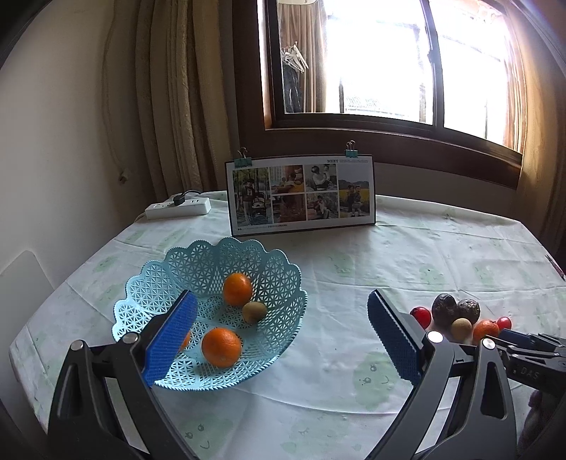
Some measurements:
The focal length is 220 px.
| the basket at (283,318) distance to camera | 214 mm. |
| camera depth of the spot at pixel (441,270) | 282 mm. |
| front-most of the spot at pixel (309,319), the spot at pixel (175,172) | The spot at pixel (309,319). |
| far object the spot at pixel (452,126) vs the spot at pixel (364,214) | The spot at pixel (452,126). |
